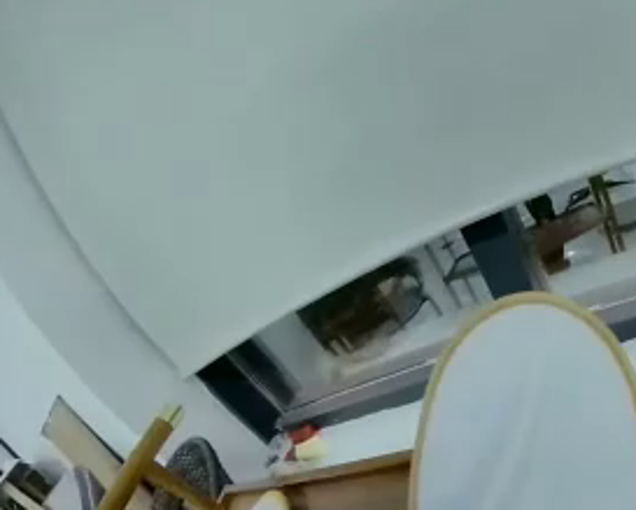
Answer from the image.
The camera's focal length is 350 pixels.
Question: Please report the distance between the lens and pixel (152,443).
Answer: 42.2cm

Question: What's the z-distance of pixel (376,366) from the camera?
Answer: 105.8cm

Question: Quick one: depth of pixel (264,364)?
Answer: 125.7cm

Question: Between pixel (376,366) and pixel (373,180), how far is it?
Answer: 66.9cm

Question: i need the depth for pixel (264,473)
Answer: 104.7cm

